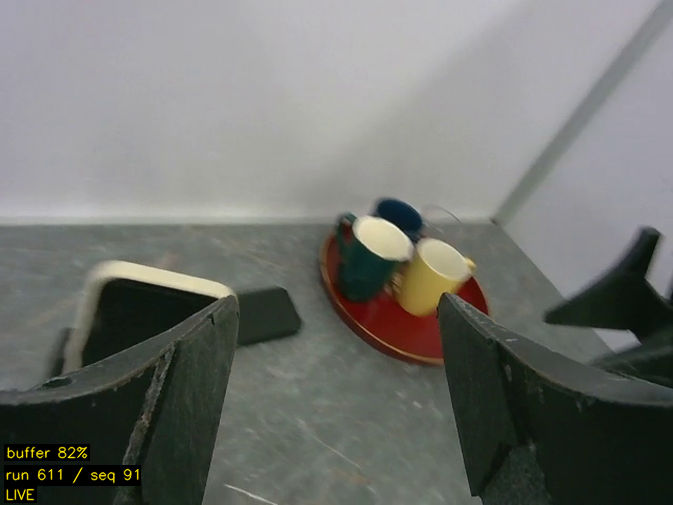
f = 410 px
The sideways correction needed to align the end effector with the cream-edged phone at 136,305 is 10.9 cm left.
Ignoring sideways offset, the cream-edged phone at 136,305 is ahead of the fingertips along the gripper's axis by 3.9 cm.
